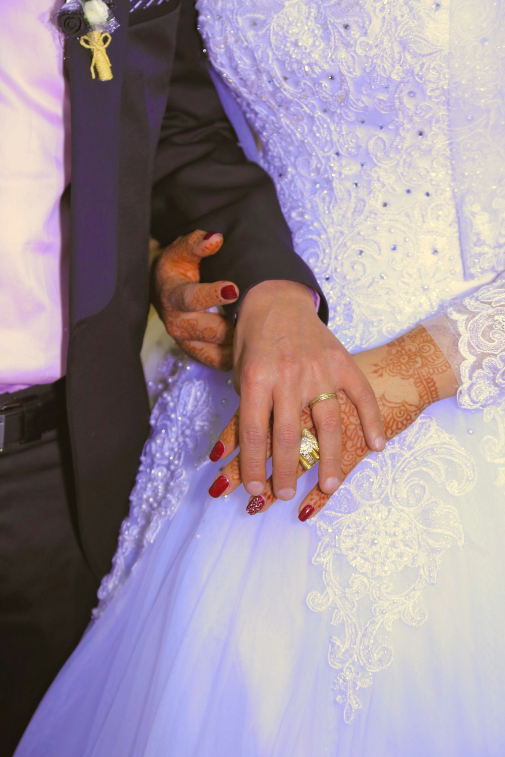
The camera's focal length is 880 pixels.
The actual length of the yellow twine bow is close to 1.7 inches.
